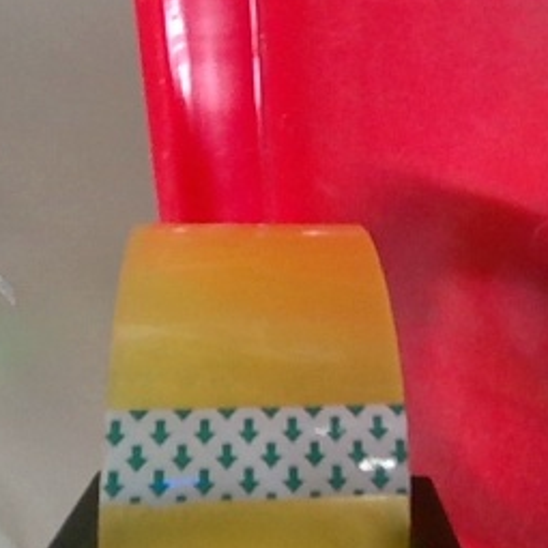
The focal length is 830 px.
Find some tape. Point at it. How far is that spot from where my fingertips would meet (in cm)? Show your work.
Where the fingertips would meet: at (270, 518), depth ≈ 16.4 cm
Tape: at (256, 514), depth ≈ 13.0 cm
Ahead = object depth - fingertip depth = 13.0 - 16.4 = -3.4 cm
Right of the fingertips ≈ 0.0 cm
Down from the fingertips ≈ -1.3 cm
Straight-line distance = sqrt(ahead^2 + right^2 + down^2) = sqrt((-3.4)^2 + 0.0^2 + (-1.3)^2) = 3.6 cm
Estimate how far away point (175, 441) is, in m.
0.133
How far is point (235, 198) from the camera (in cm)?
27.2
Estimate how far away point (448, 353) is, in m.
0.237
